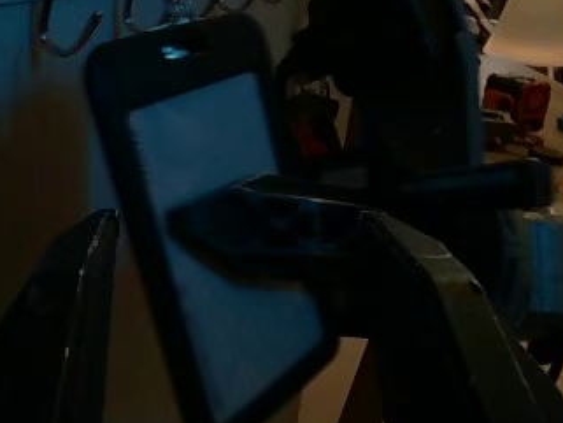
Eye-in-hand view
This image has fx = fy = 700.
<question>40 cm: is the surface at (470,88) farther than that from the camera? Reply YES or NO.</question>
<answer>NO</answer>
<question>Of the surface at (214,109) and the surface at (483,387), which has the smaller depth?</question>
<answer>The surface at (483,387)</answer>
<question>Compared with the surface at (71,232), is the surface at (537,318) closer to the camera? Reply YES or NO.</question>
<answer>NO</answer>
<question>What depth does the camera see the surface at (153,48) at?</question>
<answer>18.8 cm</answer>
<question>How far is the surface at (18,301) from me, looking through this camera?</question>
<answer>8.4 cm</answer>
